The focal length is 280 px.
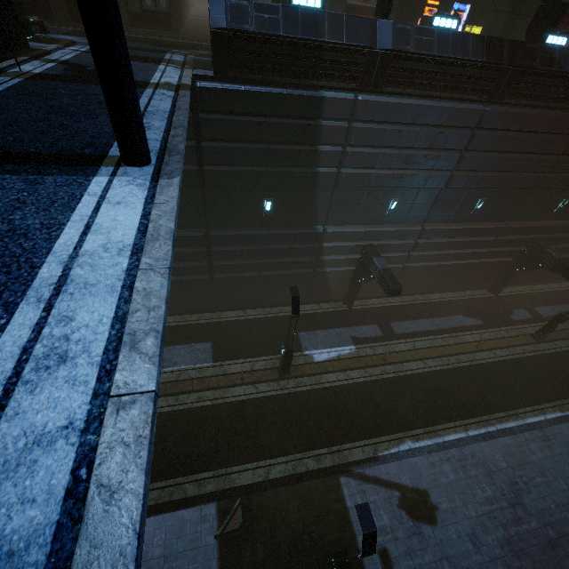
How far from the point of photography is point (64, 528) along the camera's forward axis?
1417mm

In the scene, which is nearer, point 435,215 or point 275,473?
point 275,473

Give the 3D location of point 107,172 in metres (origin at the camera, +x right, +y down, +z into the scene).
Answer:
(-2.52, -1.60, 4.04)

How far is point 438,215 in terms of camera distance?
16.1 meters

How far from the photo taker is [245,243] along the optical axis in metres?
14.5

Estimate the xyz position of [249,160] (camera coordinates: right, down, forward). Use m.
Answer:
(-1.43, -5.07, 11.62)

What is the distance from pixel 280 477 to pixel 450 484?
7445 mm

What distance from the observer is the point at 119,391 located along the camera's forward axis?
1871mm

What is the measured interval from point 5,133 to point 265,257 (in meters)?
11.4

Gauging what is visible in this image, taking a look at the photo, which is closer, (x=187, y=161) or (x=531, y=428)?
(x=187, y=161)

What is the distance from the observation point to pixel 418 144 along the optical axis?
41.4 feet

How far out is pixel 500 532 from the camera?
37.3 feet

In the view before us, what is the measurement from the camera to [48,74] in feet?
24.8

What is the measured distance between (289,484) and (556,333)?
68.0 feet

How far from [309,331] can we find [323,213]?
717cm

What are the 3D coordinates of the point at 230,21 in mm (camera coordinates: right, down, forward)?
(-1733, -8462, 9164)

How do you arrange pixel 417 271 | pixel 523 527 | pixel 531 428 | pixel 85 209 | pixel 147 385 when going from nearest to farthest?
pixel 147 385 → pixel 85 209 → pixel 523 527 → pixel 531 428 → pixel 417 271

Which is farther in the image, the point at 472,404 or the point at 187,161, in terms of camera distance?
the point at 472,404

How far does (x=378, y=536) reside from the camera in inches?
429

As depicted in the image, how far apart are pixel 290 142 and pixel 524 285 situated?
23202mm

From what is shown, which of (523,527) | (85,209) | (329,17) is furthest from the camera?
(523,527)

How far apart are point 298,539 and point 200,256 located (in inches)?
494

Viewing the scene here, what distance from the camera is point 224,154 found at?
11.3m
